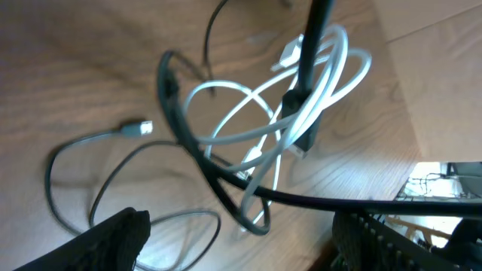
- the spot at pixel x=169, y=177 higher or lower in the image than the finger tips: Higher.
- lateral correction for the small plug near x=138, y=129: Left.
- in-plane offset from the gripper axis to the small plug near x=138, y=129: 128 mm left / 52 mm down.
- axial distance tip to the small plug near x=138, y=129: 200 mm.
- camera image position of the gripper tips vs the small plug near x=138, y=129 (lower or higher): Lower.
